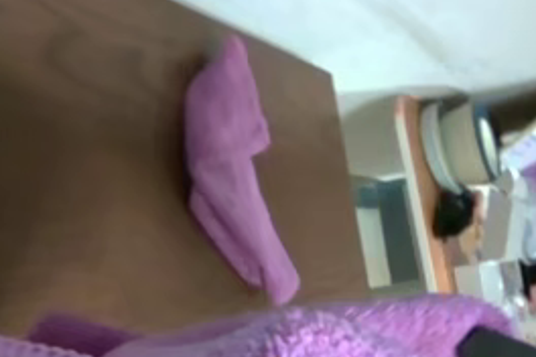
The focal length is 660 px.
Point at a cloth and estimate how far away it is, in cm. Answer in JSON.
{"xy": [228, 134], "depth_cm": 62.2}
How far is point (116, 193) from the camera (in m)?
0.518
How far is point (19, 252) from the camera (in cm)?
42.5
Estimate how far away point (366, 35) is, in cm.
90.2
